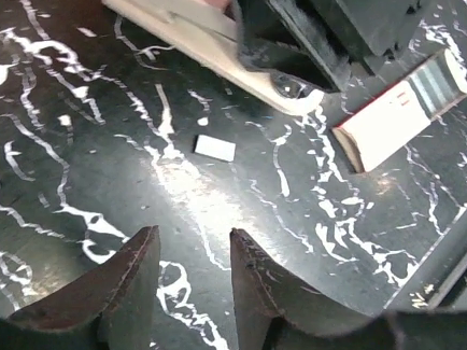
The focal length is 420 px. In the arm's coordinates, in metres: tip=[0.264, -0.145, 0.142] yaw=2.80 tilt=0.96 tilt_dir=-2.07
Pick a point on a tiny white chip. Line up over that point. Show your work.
Tiny white chip: pixel (212, 148)
Where the gripper would land: (150, 228)
Offset right in the picture: about 0.039 m
Offset up in the picture: about 0.054 m
Picture right, in the arm's axes = (cos(yaw), sin(yaw)) = (cos(2.80), sin(2.80)) = (-0.942, 0.335)
Picture up, in the arm's axes = (-sin(yaw), cos(yaw)) = (-0.335, -0.942)
Move = offset right * picture right + offset up * picture up = 0.039 * (-0.942, 0.335) + 0.054 * (-0.335, -0.942) = (-0.055, -0.038) m
Target = tip + move = (0.264, -0.145) + (-0.055, -0.038) = (0.209, -0.183) m
Length of the move = sqrt((-0.055)^2 + (-0.038)^2) = 0.067 m
Lined up already (within 0.02 m)? 0.067 >= 0.02, so no
